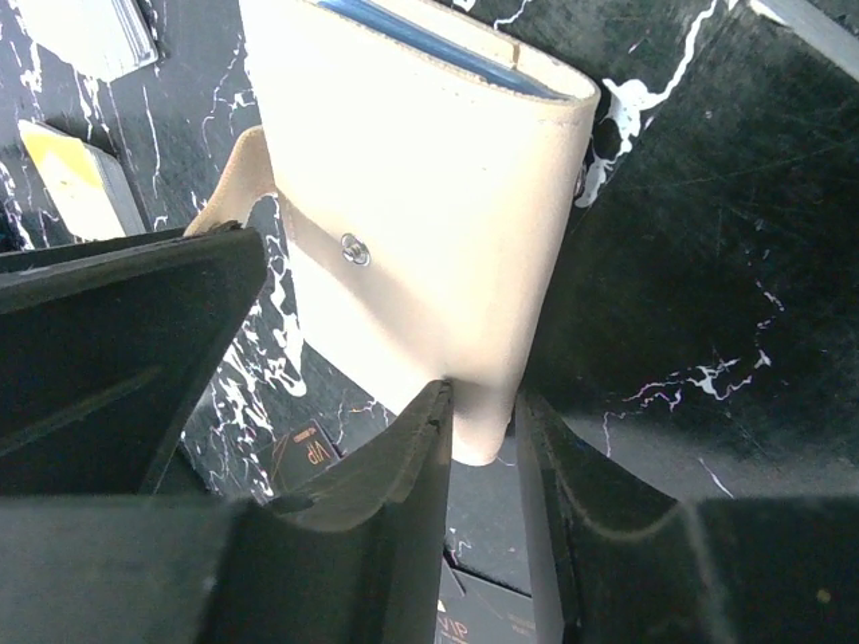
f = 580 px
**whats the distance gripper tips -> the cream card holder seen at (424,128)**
About 7.1 centimeters.

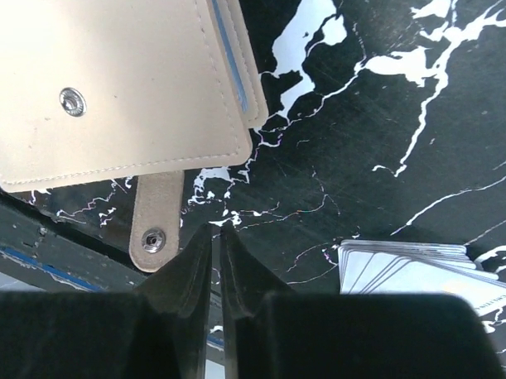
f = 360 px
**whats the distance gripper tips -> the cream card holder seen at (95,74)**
About 7.8 centimeters.

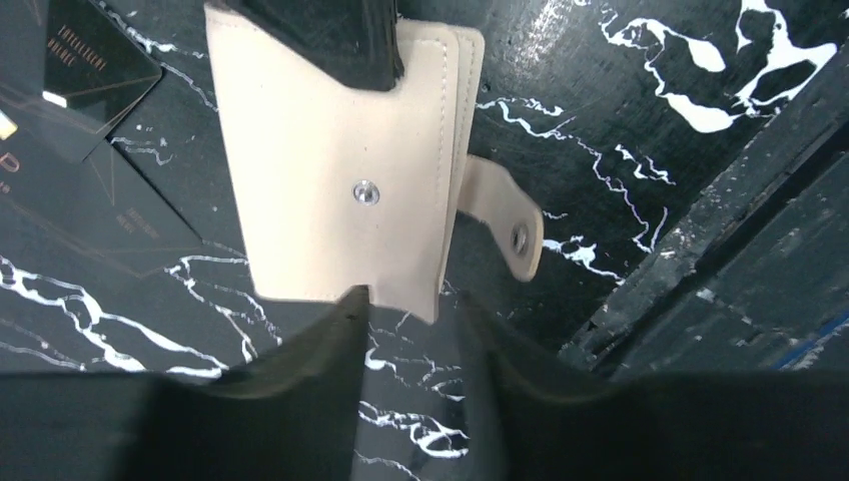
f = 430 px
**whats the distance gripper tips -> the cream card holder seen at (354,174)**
About 4.6 centimeters.

